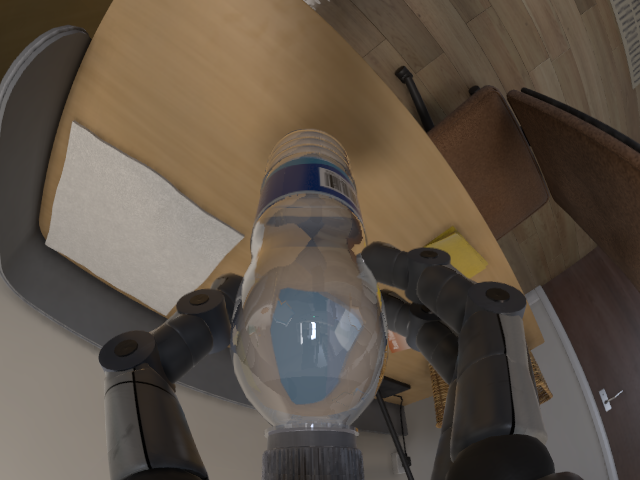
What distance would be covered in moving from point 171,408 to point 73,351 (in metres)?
0.568

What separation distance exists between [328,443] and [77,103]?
0.439m

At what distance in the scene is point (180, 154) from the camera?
1.099 ft

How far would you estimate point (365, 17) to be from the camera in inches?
31.20

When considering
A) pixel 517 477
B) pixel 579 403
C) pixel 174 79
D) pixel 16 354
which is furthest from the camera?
pixel 579 403

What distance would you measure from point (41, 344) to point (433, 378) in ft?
2.834

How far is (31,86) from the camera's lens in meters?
0.172

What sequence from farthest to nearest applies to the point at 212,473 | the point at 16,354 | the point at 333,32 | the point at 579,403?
the point at 579,403
the point at 212,473
the point at 16,354
the point at 333,32

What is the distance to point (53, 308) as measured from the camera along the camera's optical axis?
38.5cm

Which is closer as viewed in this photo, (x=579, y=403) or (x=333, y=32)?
(x=333, y=32)

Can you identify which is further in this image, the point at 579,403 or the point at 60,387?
the point at 579,403

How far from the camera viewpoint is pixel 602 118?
0.946m

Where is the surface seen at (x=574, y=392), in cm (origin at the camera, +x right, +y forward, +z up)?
(161.1, 122.8, -96.5)

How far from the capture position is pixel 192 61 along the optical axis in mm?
261

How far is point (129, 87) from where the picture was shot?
0.883 feet

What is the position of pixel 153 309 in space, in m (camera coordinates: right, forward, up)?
(-0.352, 0.554, -0.147)

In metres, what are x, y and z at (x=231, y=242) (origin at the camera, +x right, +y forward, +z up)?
(-0.130, 0.428, -0.004)

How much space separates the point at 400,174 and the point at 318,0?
31.46 inches

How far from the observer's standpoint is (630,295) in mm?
1198

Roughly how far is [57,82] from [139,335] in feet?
1.162

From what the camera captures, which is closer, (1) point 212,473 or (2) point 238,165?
(2) point 238,165

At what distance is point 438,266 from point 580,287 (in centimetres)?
234.9

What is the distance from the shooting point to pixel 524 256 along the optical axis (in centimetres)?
158.5
